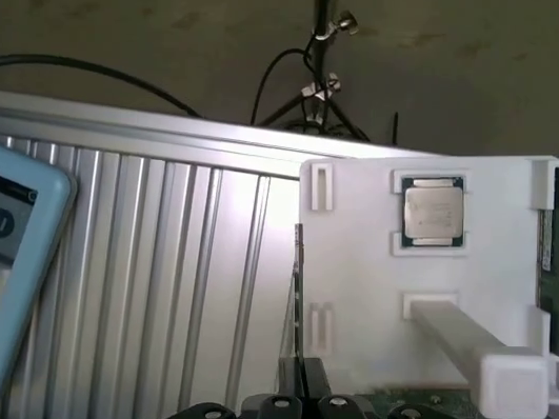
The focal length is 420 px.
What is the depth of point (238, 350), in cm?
34.6
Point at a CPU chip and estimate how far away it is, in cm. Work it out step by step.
Position in the image: (432, 199)
Edge pixels: (432, 178), (432, 245)
Apparent span = 245 - 178 = 67 px
Physical span ~ 5.0 cm
Depth = focal length * physical span / apparent span = 420 * 5.0 / 67 = 31.3 cm
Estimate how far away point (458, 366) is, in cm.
21.2
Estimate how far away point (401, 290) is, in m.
0.324
